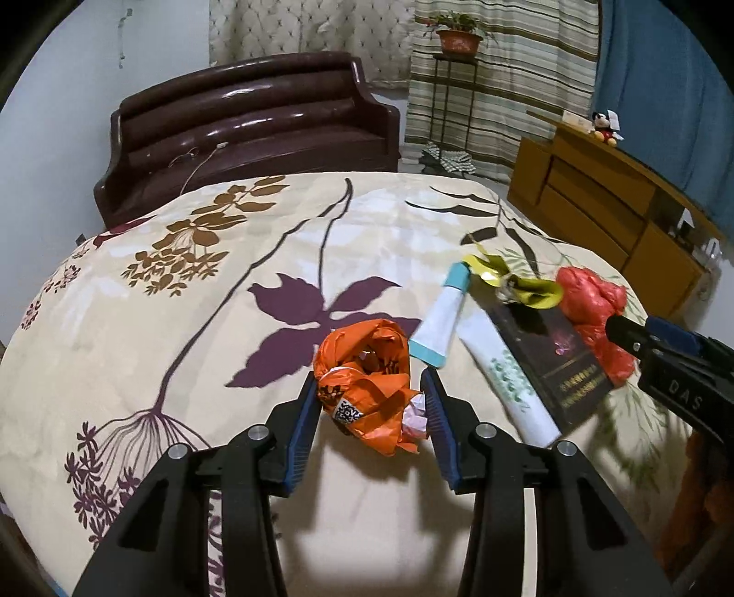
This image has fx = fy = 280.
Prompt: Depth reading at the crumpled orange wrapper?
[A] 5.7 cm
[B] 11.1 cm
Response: B

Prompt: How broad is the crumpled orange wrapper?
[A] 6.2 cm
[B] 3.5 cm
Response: B

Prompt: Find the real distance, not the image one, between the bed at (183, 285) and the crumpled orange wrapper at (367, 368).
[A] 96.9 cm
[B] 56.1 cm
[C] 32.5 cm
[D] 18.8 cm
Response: D

